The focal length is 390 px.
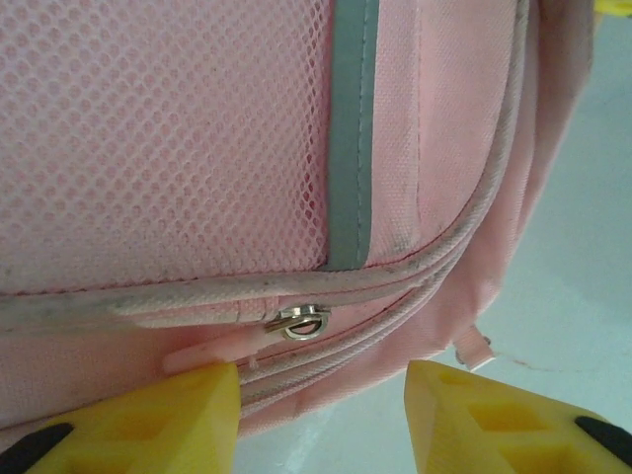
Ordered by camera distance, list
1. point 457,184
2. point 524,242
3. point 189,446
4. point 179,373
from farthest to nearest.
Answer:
1. point 524,242
2. point 457,184
3. point 179,373
4. point 189,446

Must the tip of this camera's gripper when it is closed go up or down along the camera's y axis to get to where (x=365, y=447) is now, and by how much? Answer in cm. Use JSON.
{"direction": "down", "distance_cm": 6.3}

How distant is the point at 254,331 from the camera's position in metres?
0.091

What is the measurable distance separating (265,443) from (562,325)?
176 millimetres

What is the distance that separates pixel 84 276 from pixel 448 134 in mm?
101

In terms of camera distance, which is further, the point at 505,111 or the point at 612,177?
the point at 612,177

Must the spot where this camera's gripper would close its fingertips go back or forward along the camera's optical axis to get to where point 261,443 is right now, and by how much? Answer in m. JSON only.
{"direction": "forward", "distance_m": 0.068}

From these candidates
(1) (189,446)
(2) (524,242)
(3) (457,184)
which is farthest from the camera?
(2) (524,242)

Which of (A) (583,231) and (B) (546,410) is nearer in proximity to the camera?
(B) (546,410)

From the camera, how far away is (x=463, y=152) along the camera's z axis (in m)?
0.119

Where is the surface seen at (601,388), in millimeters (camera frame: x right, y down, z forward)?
(172, 92, 231)

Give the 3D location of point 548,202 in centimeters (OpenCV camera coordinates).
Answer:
(13.0, -1.9, 21.6)

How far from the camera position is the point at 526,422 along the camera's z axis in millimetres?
67

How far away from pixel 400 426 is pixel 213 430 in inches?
5.36

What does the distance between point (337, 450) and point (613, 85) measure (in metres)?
0.262

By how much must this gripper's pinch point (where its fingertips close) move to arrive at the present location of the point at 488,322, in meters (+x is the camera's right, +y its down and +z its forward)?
(0.088, 0.010, 0.108)

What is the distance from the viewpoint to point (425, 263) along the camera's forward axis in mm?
108

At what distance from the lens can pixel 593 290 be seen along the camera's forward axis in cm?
22.9

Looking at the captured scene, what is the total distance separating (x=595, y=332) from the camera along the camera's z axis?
22.9cm

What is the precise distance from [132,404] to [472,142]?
4.47 inches

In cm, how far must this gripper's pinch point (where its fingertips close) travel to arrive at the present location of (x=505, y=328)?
15.0

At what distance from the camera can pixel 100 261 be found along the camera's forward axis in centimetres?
7.4

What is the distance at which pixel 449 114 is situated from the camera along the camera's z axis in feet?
0.377

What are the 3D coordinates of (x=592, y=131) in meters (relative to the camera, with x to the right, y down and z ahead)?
(0.163, -0.062, 0.228)

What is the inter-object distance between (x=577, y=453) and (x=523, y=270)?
0.562 feet

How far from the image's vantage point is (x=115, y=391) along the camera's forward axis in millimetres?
79

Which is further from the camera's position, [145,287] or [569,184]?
[569,184]
